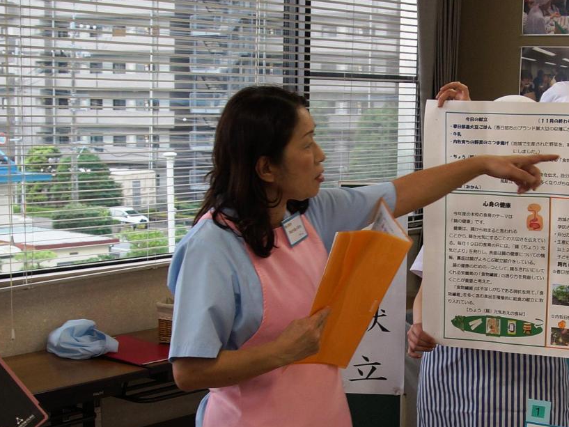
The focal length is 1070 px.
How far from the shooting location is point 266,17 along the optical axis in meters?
4.61

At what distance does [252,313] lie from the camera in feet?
7.04

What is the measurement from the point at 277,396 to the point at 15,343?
1857mm

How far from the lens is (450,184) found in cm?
245

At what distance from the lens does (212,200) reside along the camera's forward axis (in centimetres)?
219

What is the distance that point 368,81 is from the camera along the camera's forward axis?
5.22 meters

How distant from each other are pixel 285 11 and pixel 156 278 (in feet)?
4.34

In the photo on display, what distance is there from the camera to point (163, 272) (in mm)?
4299

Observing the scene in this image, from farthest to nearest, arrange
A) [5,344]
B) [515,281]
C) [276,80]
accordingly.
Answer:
[276,80] → [5,344] → [515,281]

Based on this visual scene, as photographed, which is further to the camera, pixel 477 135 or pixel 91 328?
pixel 91 328

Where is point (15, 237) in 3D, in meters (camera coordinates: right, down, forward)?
(-0.93, 0.09, 3.79)

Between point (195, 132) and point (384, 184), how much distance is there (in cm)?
195

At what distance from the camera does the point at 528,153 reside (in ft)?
7.99

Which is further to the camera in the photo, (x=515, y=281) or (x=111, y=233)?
(x=111, y=233)

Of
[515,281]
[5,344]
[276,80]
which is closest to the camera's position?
[515,281]

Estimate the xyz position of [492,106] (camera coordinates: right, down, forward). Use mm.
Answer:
(488, -250, 2483)

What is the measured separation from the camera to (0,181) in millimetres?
3731

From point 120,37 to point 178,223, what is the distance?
77 centimetres

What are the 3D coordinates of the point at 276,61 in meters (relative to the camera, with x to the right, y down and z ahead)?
(-0.03, -0.66, 4.68)

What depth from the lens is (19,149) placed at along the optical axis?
149 inches

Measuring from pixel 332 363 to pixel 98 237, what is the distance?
2.01 m

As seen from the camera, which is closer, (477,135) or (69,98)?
(477,135)

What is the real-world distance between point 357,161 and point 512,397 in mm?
2736
